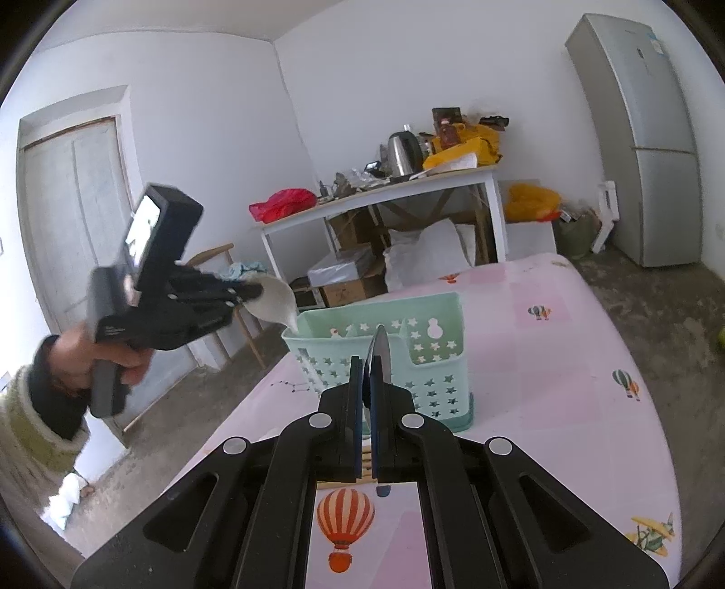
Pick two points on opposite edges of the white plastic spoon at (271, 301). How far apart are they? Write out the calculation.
Physical size: about 4.7 cm
Opposite edges: (265, 321), (278, 278)
Size in the image = sqrt((278 - 265)^2 + (321 - 278)^2) = 45 px
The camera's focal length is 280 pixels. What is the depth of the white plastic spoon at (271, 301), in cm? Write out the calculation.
Distance from the camera = focal length * physical size / size in the image = 280 * 4.7 / 45 = 29.2 cm
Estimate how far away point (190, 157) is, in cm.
132.1
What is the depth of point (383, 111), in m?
1.771
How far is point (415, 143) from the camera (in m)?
0.944
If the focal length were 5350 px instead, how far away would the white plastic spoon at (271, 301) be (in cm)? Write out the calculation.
Distance from the camera = focal length * physical size / size in the image = 5350 * 4.7 / 45 = 558.8 cm
